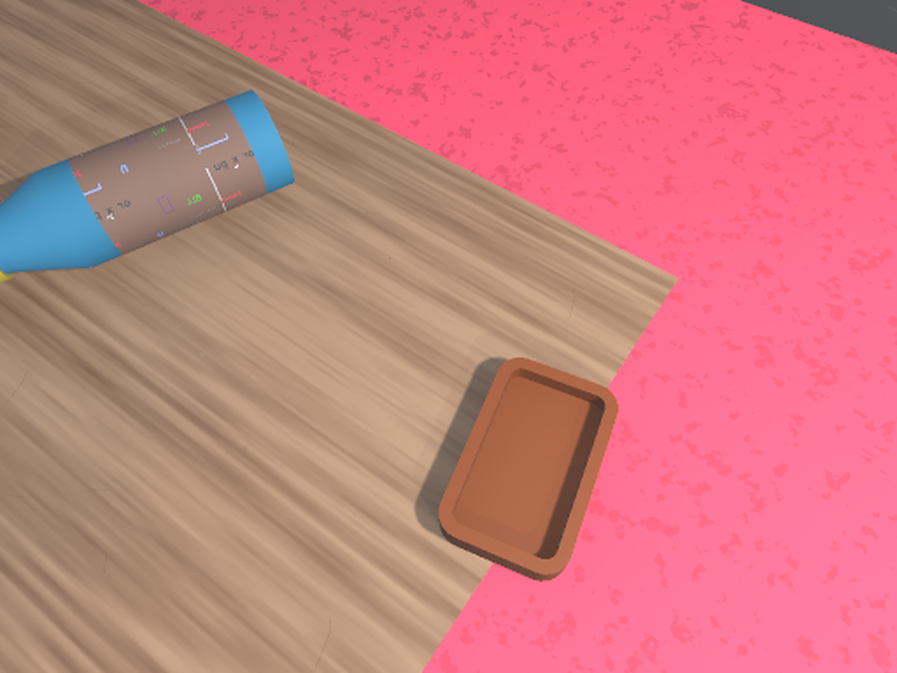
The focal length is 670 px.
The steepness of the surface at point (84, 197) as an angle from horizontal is 34°.
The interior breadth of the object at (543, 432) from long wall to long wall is 4 cm.
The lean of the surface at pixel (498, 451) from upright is 90°.
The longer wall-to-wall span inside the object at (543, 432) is 7 cm.
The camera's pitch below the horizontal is 60°.
